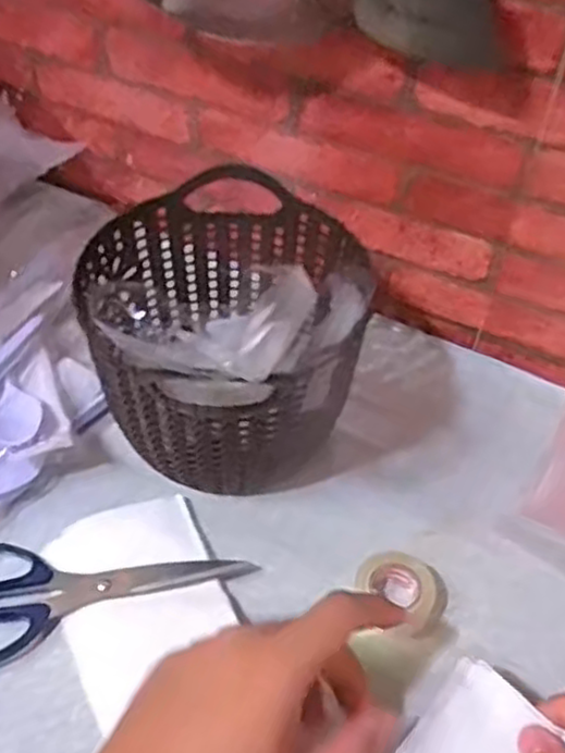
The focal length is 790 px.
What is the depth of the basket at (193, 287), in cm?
46.9
